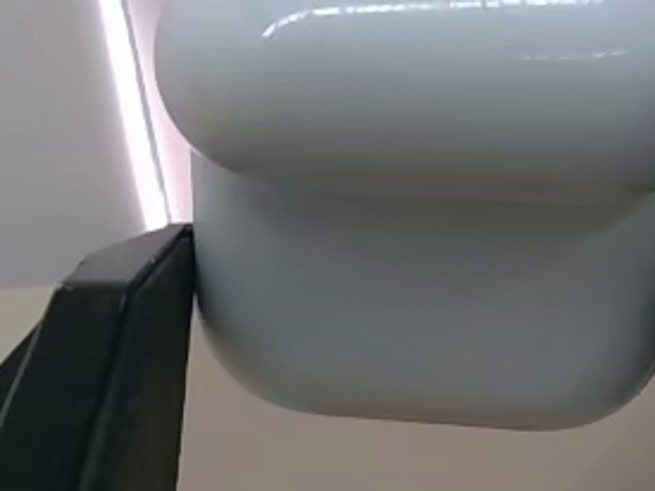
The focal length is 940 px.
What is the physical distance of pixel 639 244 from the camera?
0.089 m

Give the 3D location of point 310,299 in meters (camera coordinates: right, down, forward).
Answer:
(-0.002, 0.005, 0.096)

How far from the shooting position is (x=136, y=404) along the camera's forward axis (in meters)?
0.076

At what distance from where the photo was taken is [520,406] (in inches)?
3.82

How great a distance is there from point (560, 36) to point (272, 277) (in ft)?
0.125

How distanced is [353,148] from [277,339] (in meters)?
0.027

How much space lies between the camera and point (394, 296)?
9.5 cm

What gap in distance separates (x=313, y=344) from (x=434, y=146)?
28 mm

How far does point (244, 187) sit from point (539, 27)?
0.033 meters

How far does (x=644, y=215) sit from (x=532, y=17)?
2.4 centimetres

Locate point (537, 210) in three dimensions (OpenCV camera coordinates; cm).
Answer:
(2.0, -0.3, 8.8)

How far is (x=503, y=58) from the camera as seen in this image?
2.94 inches

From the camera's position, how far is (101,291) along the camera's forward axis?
0.264 ft

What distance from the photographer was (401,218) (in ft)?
0.299

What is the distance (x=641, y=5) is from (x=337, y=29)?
0.025 metres

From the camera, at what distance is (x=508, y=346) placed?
95 mm

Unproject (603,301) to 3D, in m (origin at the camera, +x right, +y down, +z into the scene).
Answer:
(0.027, 0.005, 0.091)

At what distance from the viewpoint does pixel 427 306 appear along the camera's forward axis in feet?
0.310
